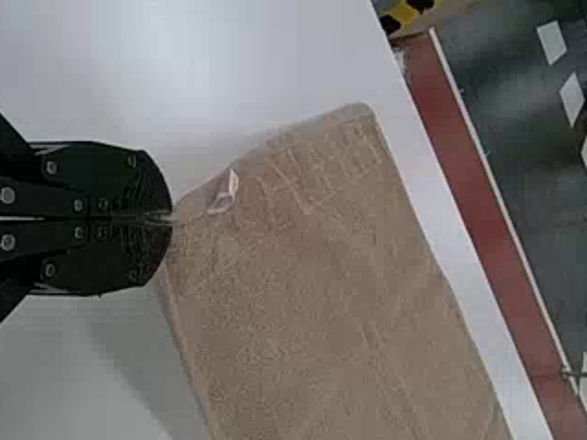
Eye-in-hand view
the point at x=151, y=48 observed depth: 0.32m
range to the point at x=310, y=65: 0.43m
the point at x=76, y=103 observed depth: 0.27m
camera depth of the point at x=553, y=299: 3.31m
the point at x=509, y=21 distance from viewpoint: 4.42m
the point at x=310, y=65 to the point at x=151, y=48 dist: 0.17m
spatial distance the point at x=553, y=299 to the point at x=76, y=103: 3.92m
